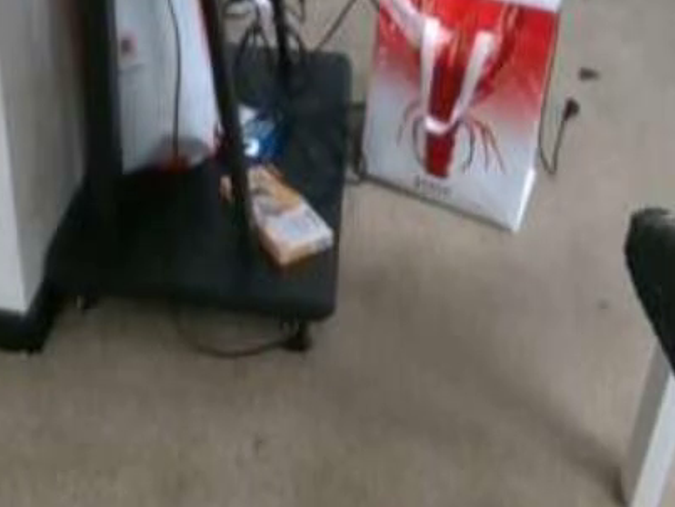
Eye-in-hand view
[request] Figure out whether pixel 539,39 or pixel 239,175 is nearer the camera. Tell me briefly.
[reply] Pretty sure it's pixel 239,175.
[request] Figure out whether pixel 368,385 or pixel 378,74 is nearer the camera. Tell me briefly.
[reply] Pretty sure it's pixel 368,385.
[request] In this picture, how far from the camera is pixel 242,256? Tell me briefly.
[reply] Around 116.1 cm.
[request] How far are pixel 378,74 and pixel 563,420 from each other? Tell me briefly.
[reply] My estimate is 53.1 cm.
